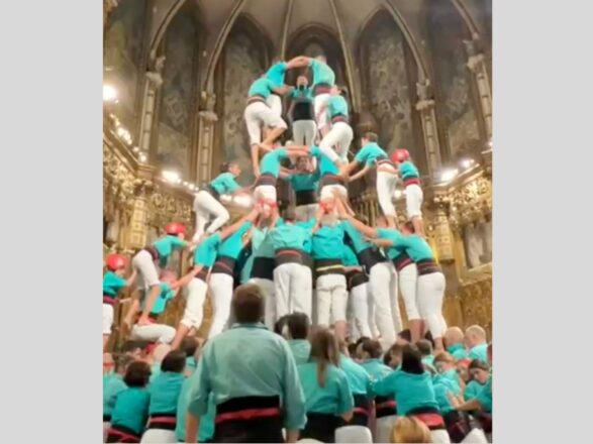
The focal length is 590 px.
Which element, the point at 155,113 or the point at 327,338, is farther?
the point at 155,113

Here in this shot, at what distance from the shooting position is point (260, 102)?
279 inches

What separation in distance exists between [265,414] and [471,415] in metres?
2.35

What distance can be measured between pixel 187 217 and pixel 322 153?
1.74 m

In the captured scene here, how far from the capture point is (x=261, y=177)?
6.60 metres

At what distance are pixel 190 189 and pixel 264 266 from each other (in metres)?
1.45

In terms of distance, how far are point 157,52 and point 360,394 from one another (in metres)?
5.12

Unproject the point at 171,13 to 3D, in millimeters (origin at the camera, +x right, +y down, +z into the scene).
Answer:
(-1585, -2639, 7467)

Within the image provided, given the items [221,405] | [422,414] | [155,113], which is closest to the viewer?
[221,405]

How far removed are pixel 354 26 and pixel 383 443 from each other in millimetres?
5609

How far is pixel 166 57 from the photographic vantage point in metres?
7.52

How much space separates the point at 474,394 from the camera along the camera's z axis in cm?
526

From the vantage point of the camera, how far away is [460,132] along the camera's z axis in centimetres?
755

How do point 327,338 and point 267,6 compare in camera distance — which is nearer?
point 327,338

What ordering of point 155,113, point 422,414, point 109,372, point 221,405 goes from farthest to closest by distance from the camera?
point 155,113 → point 109,372 → point 422,414 → point 221,405

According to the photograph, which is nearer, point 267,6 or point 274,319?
point 274,319

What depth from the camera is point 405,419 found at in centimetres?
405

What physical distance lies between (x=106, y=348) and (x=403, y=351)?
2.95 metres

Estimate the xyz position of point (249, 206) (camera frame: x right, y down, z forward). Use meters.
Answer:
(-0.54, -0.18, 6.67)

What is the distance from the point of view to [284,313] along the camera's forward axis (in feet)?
19.0

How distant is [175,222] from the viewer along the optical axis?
658 cm

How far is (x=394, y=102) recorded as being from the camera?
7996 mm

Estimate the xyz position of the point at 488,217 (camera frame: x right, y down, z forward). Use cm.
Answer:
(215, -5, 665)
